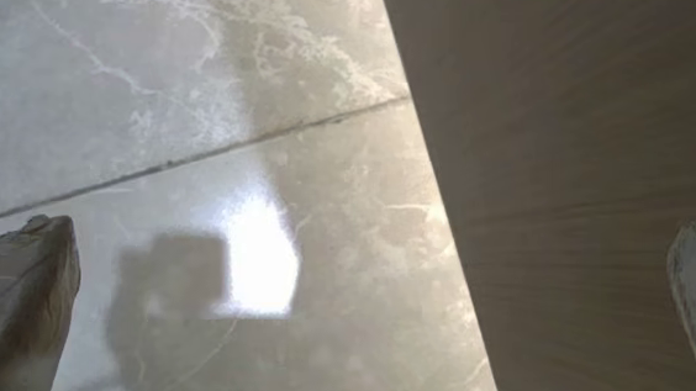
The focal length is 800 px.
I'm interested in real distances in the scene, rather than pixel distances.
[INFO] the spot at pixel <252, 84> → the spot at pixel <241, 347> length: 180 mm.
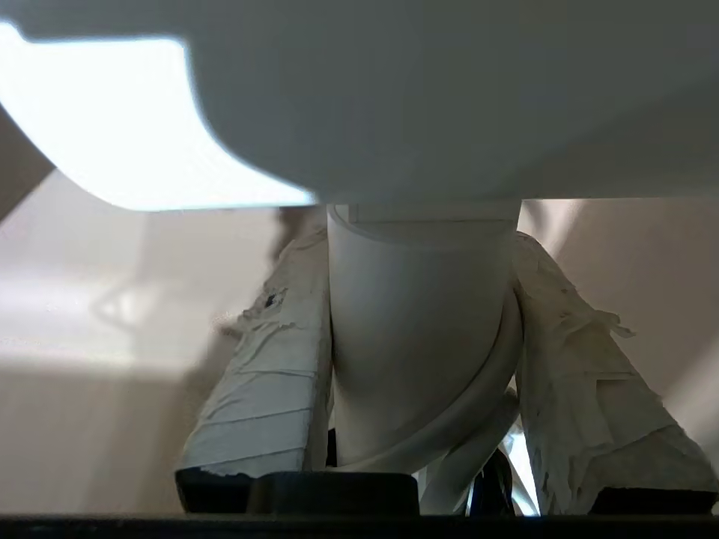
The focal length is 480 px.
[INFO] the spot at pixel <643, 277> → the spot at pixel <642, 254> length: 16 mm.
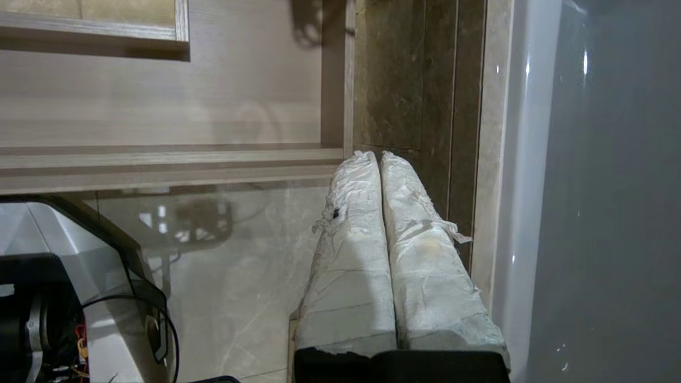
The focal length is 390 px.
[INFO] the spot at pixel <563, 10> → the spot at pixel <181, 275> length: 935 mm.
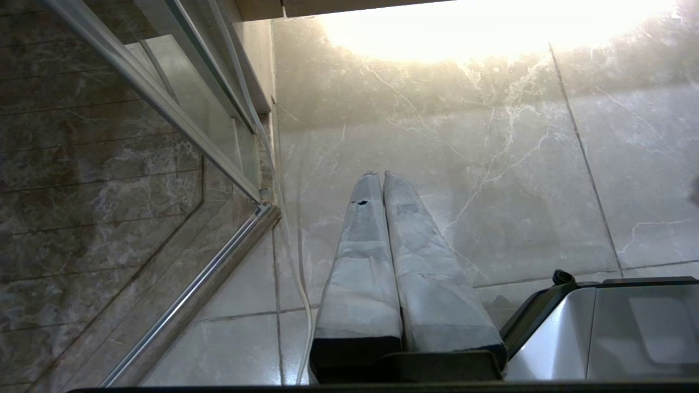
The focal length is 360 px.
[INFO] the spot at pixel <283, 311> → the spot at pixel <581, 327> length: 387 mm.
